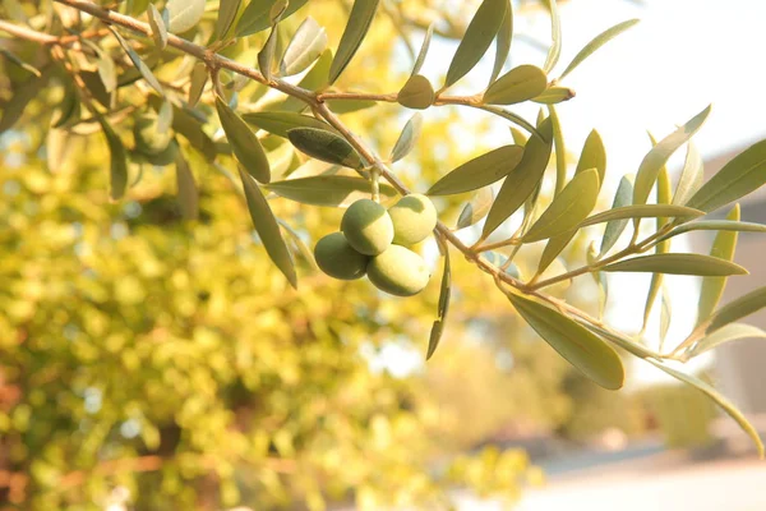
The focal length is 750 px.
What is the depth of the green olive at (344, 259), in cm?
28.0
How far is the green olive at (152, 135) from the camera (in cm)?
40.6
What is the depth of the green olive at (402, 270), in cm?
27.2
